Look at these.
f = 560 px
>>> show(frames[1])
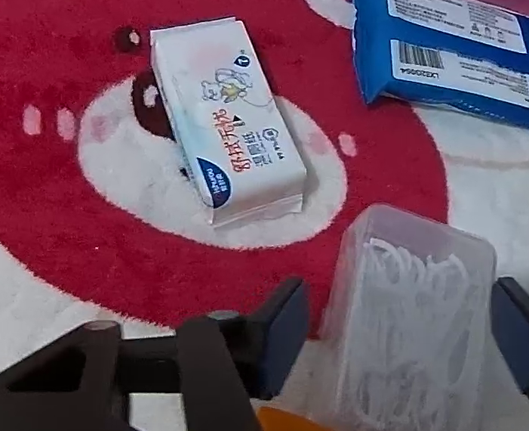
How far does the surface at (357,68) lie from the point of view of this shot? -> 255 millimeters
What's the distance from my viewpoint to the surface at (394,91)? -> 255 millimeters
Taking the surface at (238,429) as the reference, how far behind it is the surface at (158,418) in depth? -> 109 millimeters
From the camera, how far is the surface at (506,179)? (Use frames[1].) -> 265 millimeters
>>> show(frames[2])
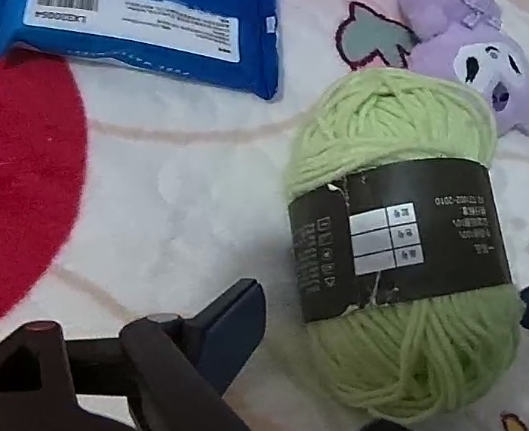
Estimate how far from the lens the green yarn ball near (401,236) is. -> 164 millimeters
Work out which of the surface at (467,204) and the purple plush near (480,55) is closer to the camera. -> the surface at (467,204)
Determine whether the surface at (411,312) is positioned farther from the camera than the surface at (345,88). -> no
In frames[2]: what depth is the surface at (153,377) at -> 82 millimeters
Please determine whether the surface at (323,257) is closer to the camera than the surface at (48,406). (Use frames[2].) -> no
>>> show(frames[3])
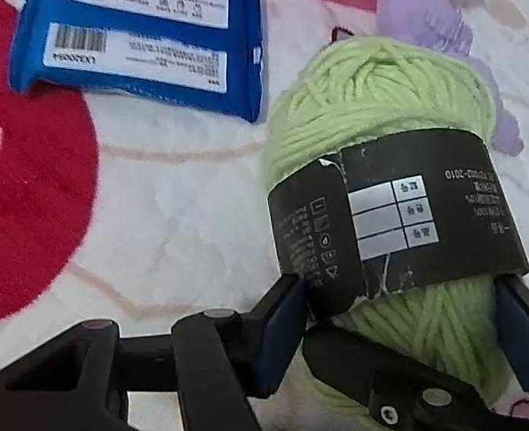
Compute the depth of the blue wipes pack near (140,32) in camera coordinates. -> 257 millimeters
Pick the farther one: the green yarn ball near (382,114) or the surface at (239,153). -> the surface at (239,153)
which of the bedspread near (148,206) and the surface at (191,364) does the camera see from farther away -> the bedspread near (148,206)
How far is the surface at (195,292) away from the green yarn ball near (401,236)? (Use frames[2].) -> 74 millimeters
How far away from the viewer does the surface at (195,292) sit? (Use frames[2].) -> 194 millimeters
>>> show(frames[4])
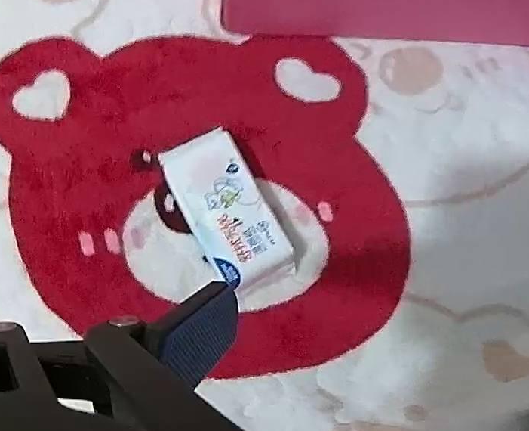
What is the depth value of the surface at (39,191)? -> 307 millimeters
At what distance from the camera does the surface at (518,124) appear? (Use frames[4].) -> 360 millimeters
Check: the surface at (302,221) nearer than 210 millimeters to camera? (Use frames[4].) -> no
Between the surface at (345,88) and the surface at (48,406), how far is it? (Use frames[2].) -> 144 millimeters
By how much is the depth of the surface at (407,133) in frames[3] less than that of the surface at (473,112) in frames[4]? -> 217 millimeters
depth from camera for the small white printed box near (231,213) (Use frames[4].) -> 302 millimeters
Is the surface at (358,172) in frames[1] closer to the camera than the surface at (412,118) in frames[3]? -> no
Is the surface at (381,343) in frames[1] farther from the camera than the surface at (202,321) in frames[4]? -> yes
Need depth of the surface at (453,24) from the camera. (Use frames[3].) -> 298 millimeters
